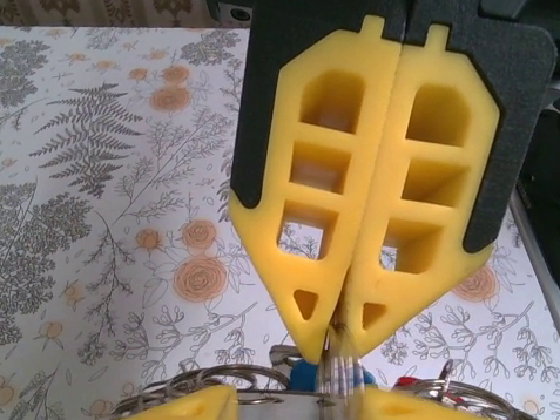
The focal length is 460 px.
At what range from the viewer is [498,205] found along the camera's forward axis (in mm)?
85

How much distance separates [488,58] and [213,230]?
30.3cm

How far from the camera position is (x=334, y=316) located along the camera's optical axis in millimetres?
92

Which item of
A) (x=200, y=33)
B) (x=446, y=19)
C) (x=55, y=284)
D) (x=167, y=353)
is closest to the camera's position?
(x=446, y=19)

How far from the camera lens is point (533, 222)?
0.369 metres

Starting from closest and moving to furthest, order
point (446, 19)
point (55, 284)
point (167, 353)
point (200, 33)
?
point (446, 19)
point (167, 353)
point (55, 284)
point (200, 33)

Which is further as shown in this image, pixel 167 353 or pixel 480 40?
pixel 167 353

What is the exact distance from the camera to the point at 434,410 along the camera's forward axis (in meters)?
0.074

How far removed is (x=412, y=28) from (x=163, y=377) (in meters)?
0.270

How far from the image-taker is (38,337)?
0.307 metres

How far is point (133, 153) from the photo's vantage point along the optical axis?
0.422 m

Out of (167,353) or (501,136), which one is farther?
(167,353)

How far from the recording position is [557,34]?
0.339ft

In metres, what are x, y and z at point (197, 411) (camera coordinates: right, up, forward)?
(-0.014, -0.035, 0.079)

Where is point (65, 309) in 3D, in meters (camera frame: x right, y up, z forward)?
(-0.151, -0.070, 0.321)

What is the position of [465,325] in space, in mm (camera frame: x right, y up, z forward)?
(131, -82, 314)

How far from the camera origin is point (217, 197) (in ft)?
1.277

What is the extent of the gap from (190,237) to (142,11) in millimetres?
379

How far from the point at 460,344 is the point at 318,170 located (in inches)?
10.30

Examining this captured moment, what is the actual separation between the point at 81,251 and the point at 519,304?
331 millimetres

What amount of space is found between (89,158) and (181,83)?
0.131 metres

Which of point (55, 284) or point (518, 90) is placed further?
point (55, 284)

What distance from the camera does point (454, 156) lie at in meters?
0.083
